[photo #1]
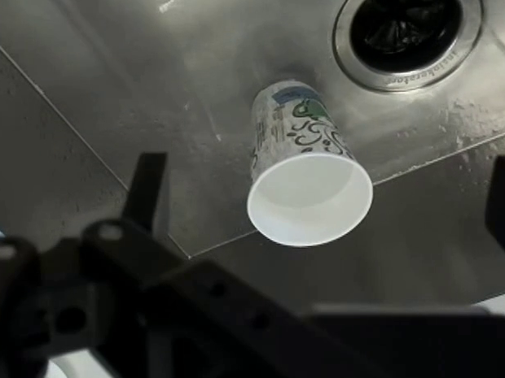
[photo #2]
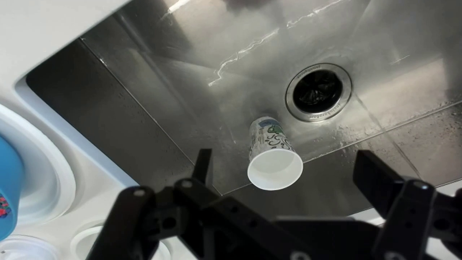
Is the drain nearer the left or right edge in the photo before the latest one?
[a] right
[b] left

a

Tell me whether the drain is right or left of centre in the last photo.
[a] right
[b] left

a

